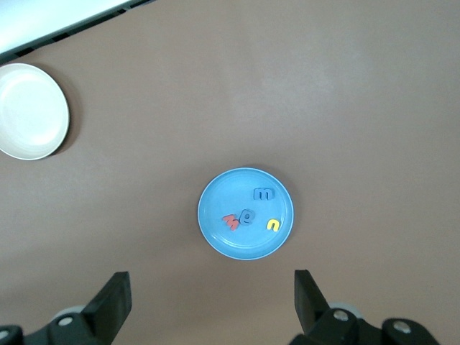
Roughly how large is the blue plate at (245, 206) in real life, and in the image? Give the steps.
Physical size ≈ 19.7 cm
Opposite edges: (212, 180), (279, 247)
Size in pixels = √((279 − 212)² + (247 − 180)²) = 95 px
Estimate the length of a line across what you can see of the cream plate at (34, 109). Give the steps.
Physical size ≈ 19.2 cm
Opposite edges: (34, 67), (34, 159)
Size in pixels = 159 − 67 = 92 px
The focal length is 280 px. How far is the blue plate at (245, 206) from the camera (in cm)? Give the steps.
Distance from the camera = focal length × physical size ÷ size in pixels = 280 × 19.7 ÷ 95 = 58.1 cm
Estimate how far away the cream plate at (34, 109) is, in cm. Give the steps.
Distance from the camera = focal length × physical size ÷ size in pixels = 280 × 19.2 ÷ 92 = 58.4 cm
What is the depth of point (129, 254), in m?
0.637
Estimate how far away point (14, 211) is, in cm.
64.4
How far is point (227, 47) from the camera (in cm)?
55.2
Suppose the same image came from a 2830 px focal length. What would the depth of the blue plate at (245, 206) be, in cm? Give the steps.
Distance from the camera = focal length × physical size ÷ size in pixels = 2830 × 19.7 ÷ 95 = 586.9 cm
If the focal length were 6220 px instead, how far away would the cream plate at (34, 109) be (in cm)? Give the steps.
Distance from the camera = focal length × physical size ÷ size in pixels = 6220 × 19.2 ÷ 92 = 1298.1 cm
